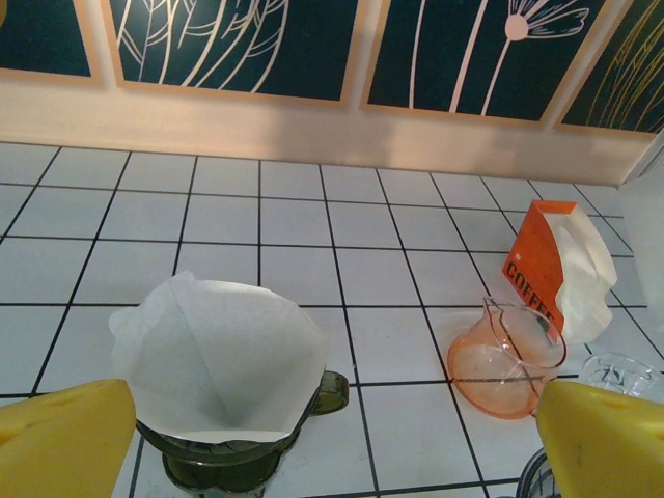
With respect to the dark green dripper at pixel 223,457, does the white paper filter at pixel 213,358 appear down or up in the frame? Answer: Up
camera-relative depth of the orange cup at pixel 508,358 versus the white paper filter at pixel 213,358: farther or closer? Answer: Farther
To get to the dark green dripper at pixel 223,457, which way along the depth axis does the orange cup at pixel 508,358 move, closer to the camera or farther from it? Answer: Closer
